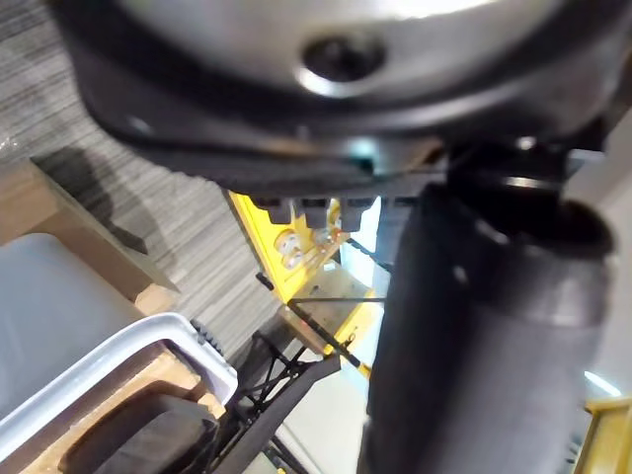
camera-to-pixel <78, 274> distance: 0.429 m.
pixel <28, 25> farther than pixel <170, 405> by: 0.077 m.
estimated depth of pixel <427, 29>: 0.037 m.
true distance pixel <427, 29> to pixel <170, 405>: 0.493 m.
